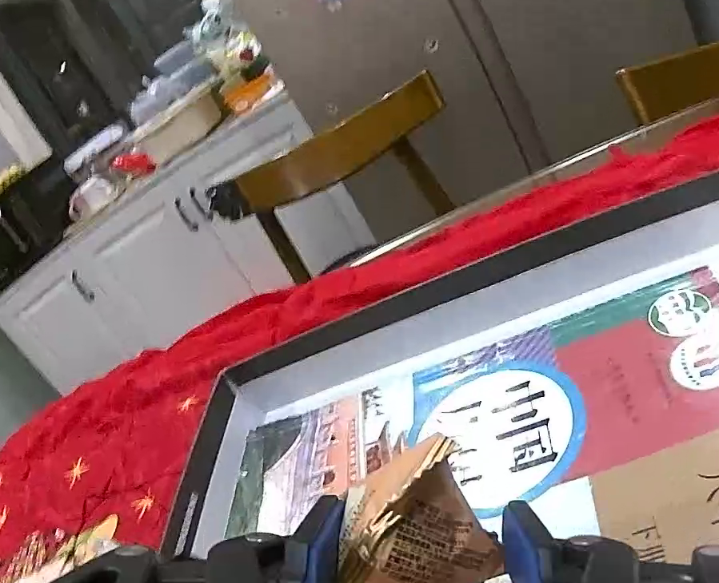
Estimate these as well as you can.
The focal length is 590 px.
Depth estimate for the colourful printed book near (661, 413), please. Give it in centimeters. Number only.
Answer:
20.8
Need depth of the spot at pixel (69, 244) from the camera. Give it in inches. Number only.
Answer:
70.3
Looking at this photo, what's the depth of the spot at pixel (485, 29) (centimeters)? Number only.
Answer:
119.9
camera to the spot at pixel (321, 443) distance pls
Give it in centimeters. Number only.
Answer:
30.3
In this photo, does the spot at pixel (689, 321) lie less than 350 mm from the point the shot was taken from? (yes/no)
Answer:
Yes
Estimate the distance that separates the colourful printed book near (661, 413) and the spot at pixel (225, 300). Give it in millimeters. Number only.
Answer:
1781
